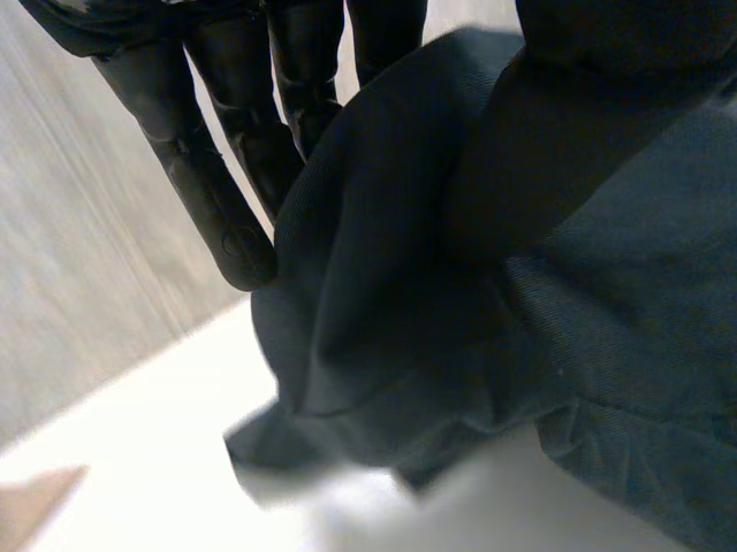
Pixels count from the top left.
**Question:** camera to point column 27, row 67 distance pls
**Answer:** Point column 27, row 67 sits about 53.6 cm away.

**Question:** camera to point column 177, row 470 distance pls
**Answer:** Point column 177, row 470 sits about 35.5 cm away.

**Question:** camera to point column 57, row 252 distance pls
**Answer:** Point column 57, row 252 sits about 56.4 cm away.

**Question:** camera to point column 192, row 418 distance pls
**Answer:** Point column 192, row 418 sits about 42.6 cm away.

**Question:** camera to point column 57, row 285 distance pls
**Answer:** Point column 57, row 285 sits about 56.6 cm away.

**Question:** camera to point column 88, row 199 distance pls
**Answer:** Point column 88, row 199 sits about 58.2 cm away.

